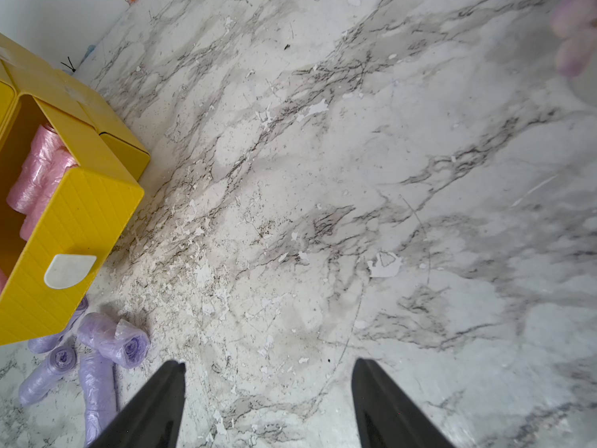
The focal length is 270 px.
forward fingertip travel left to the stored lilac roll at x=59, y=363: 186mm
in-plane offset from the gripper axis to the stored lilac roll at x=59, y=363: left 282mm / down 237mm
